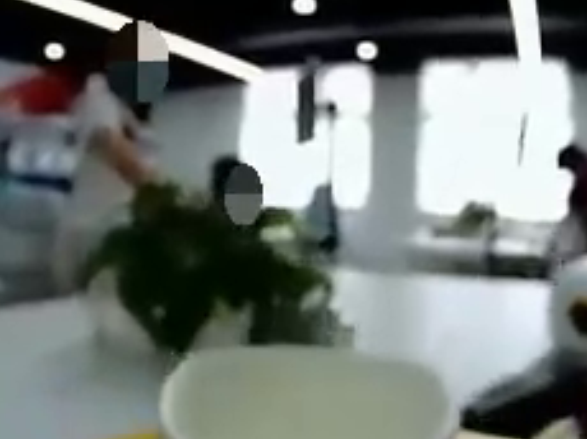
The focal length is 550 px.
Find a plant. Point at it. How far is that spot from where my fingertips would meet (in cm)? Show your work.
Where the fingertips would meet: pixel (277, 419), depth ≈ 12.4 cm
Plant: pixel (187, 264), depth ≈ 89.3 cm
Forward = object depth - fingertip depth = 89.3 - 12.4 = 76.9 cm
Right of the fingertips ≈ -16.4 cm
Down from the fingertips ≈ 4.1 cm
Straight-line distance = √(forward² + right² + down²) = √(76.9² + (-16.4)² + 4.1²) = 78.7 cm
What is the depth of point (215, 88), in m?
7.137
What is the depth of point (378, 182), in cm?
617.2
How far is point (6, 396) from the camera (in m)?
0.670
